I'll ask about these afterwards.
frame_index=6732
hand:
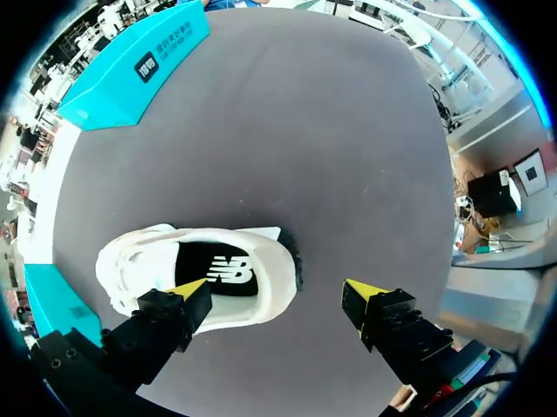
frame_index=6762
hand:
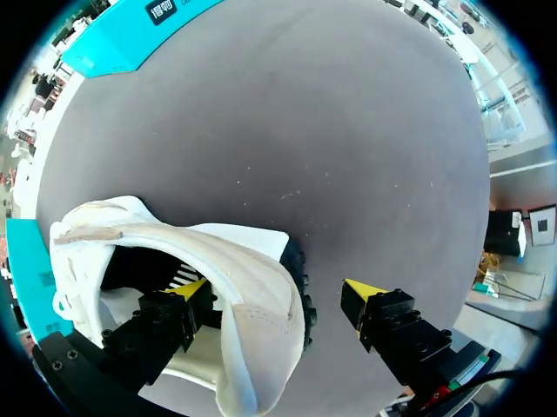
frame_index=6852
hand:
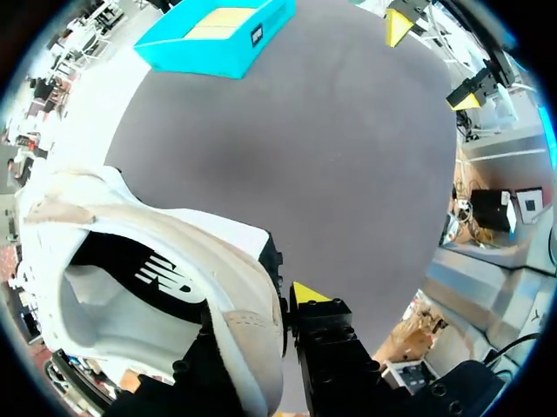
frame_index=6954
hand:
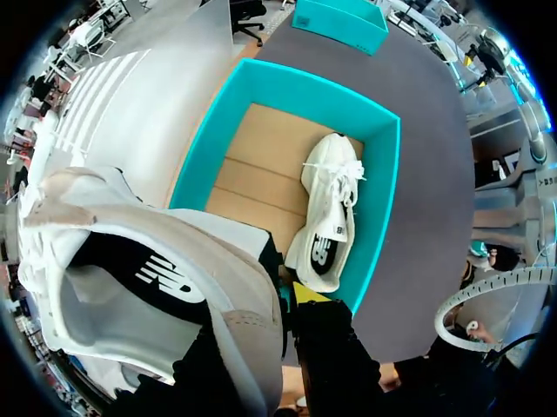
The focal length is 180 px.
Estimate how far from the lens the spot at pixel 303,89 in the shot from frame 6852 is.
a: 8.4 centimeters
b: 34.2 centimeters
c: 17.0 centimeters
b

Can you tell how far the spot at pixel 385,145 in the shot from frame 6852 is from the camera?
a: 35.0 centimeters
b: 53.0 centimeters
a

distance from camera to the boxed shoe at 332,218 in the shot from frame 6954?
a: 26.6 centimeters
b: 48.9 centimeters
a

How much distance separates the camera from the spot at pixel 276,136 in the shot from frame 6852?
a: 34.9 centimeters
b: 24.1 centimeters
a

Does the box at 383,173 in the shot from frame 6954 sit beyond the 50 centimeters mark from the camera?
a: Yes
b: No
b

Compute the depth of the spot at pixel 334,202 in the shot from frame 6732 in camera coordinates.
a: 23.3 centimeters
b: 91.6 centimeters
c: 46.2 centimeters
a

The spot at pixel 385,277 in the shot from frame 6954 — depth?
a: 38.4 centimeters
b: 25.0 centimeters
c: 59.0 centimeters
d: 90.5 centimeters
a

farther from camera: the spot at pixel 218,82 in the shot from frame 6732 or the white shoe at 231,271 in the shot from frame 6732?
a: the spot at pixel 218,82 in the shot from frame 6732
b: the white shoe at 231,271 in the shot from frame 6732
a

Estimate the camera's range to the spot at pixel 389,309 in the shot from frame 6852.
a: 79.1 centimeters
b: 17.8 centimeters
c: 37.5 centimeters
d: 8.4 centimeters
c

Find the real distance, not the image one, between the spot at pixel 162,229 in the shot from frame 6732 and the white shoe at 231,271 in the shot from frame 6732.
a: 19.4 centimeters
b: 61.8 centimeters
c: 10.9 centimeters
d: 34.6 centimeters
c

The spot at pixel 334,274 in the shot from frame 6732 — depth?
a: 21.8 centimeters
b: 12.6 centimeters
a

